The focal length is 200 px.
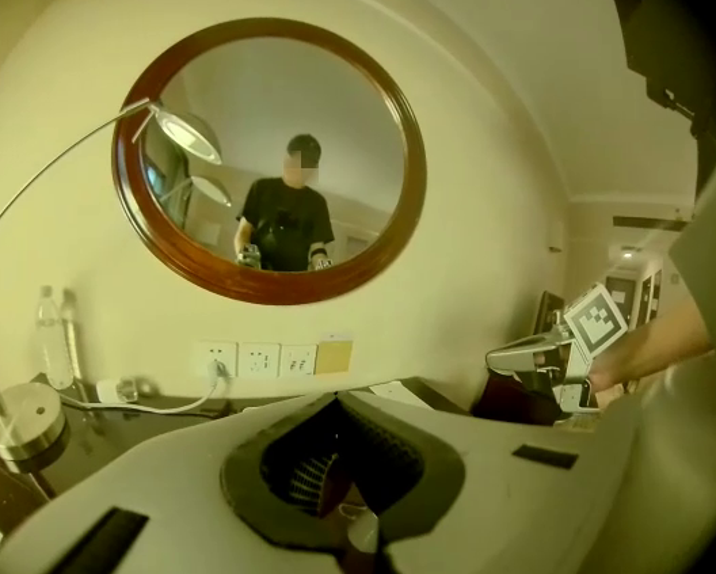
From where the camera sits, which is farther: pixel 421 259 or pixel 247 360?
pixel 421 259

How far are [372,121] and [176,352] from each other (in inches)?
29.91

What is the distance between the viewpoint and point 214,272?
330 millimetres

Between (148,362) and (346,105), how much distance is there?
2.599 ft

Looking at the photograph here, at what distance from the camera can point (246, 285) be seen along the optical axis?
36.5cm

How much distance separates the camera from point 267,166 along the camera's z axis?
0.377 meters

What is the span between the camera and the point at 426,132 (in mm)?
598

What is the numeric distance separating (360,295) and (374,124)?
19.18 inches

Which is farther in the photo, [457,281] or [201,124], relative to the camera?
[457,281]

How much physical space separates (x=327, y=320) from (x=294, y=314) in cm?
8.6

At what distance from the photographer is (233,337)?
0.385 meters

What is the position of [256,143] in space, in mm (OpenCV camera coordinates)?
(-209, -314, 355)

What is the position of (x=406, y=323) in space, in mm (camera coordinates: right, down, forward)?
(154, 116, 648)

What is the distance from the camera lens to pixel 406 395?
565mm

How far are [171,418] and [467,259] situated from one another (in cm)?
102.6

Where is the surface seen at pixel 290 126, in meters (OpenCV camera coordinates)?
(-0.143, -0.370, 0.384)

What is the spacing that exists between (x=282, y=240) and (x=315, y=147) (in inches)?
9.47

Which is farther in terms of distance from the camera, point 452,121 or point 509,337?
point 509,337

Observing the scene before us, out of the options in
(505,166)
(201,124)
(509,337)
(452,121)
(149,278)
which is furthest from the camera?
(509,337)

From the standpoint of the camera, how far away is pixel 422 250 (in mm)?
642

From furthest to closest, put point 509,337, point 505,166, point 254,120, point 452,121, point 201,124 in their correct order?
point 509,337 → point 505,166 → point 452,121 → point 254,120 → point 201,124

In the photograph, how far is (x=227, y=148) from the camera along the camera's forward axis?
32.7 centimetres

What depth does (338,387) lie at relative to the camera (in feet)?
1.789
